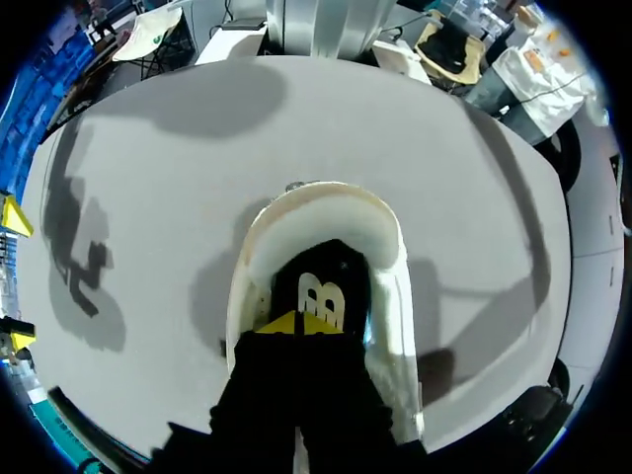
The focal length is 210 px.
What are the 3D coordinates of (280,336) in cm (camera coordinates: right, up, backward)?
(-1.2, -4.1, -7.9)

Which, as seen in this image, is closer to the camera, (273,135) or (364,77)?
(273,135)

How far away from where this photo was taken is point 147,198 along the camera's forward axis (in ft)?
0.517

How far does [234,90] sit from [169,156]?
0.337 ft

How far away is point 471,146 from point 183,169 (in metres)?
0.353

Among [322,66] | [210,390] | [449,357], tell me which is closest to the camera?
[210,390]

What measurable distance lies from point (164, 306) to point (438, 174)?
11.98 inches

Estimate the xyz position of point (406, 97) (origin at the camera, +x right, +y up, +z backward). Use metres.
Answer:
(0.125, 0.179, -0.204)

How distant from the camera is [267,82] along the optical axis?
0.187m

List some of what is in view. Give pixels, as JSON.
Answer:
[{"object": "black insole", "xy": [331, 272]}]

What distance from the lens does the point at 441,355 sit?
163 mm

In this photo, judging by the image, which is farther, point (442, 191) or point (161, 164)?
point (442, 191)

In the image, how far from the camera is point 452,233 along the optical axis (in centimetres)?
18.1

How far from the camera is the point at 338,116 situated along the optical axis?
18.8 centimetres

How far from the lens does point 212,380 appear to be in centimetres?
14.2

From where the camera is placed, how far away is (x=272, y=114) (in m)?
0.181

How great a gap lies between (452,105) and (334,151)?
23.5cm

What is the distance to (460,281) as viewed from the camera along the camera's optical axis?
0.175m
